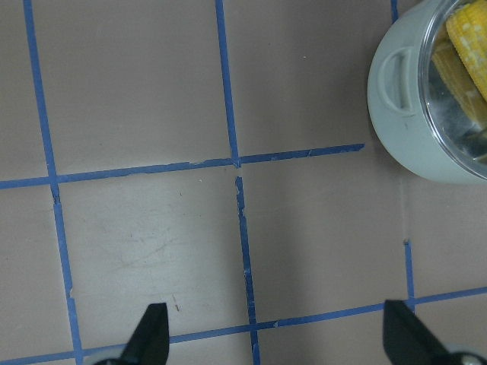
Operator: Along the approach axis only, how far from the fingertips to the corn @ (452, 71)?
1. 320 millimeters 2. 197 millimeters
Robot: 1. 320 millimeters
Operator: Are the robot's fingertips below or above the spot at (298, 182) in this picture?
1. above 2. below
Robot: 2. below
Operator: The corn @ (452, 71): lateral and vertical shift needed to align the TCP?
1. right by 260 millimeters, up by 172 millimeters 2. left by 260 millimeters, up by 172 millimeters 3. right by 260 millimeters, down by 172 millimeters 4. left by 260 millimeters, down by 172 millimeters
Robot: 1. right by 260 millimeters, up by 172 millimeters
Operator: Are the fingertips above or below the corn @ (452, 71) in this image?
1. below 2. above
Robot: 1. below
